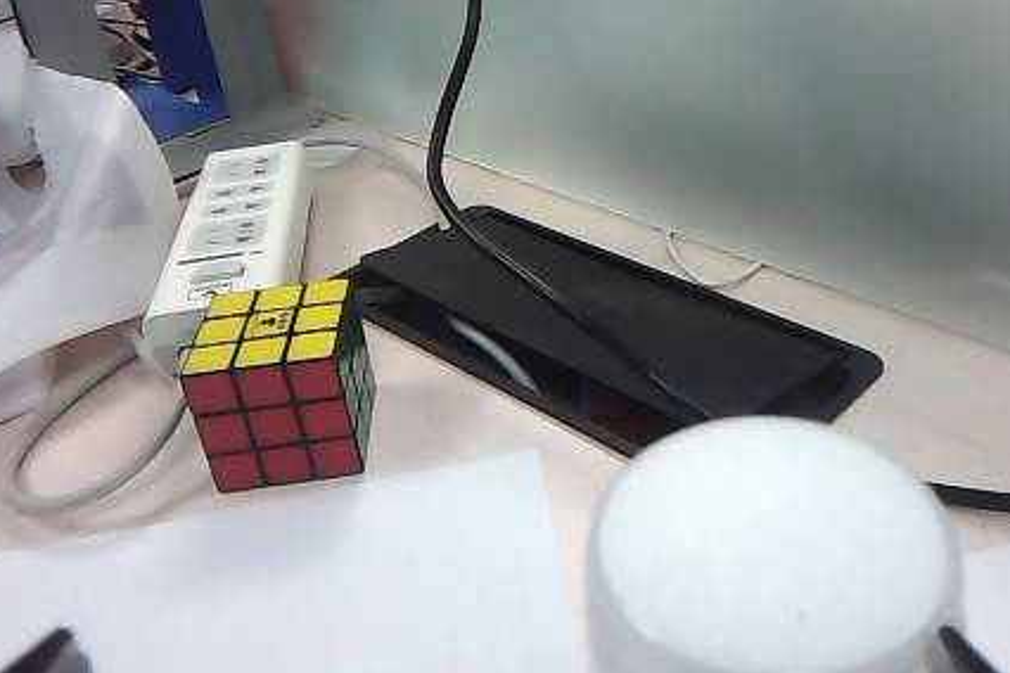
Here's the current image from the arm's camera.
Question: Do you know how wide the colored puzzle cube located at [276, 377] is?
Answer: 0.074 metres

